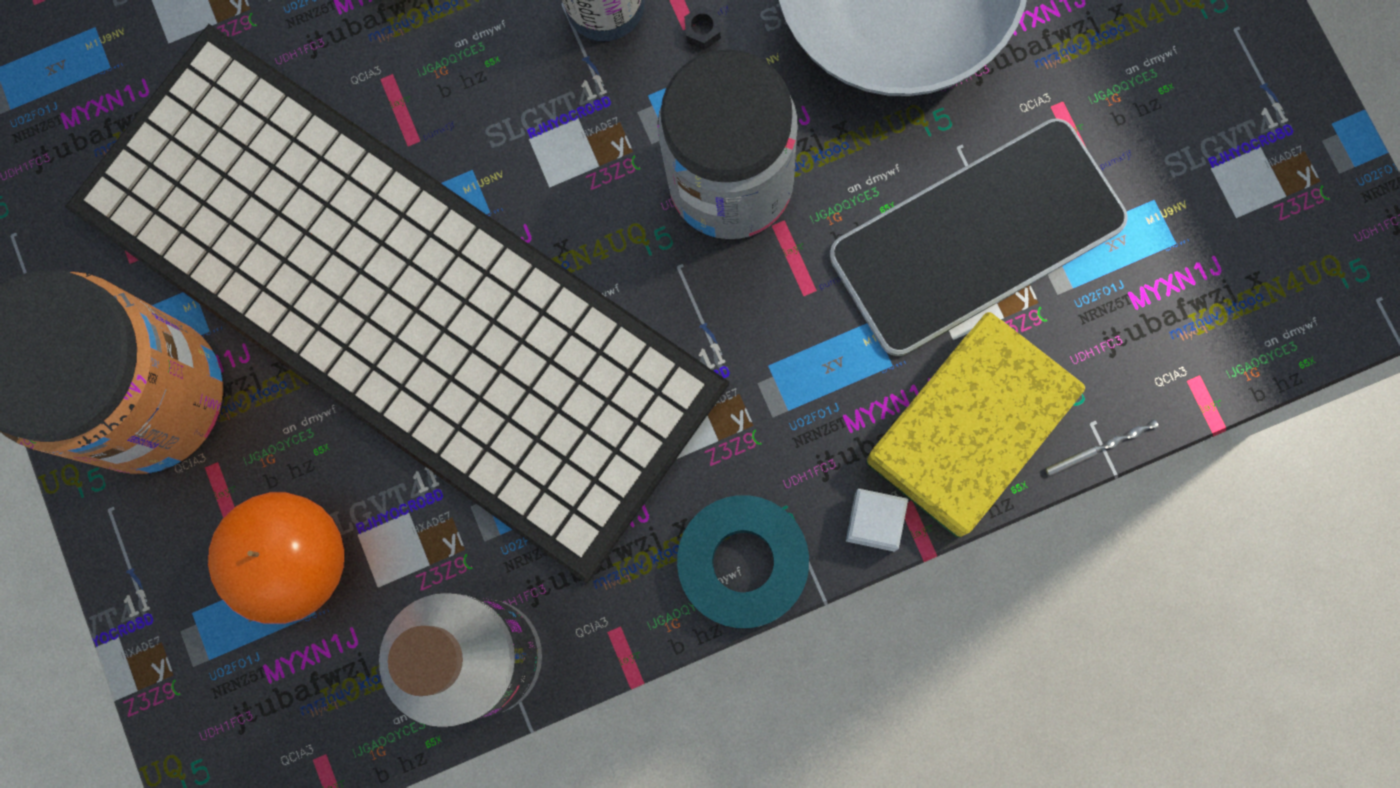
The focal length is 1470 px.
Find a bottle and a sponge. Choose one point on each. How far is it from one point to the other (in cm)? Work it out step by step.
Bottle: at (458, 659), depth ~ 63.6 cm
Sponge: at (975, 425), depth ~ 75.2 cm
Offset across the image ~ 26.4 cm
Depth offset = 75.2 - 63.6 = 11.6 cm
Straight-line distance = sqrt(offset across the image**2 + depth offset**2) = sqrt(26.4**2 + 11.6**2) = 28.8 cm
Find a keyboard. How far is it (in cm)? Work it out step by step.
Location: (400, 301)
Opposite edges: (139, 112), (658, 482)
Size in pixels = sqrt((658 - 139)**2 + (482 - 112)**2) = 637 px
True size ~ 35.7 cm
Distance = focal length * true size / size in pixels = 1470 * 35.7 / 637 = 82.4 cm
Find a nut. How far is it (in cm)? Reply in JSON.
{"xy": [698, 17], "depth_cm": 82.3}
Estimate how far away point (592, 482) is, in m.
0.775
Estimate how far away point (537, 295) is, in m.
0.789
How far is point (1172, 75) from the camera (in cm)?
81.2
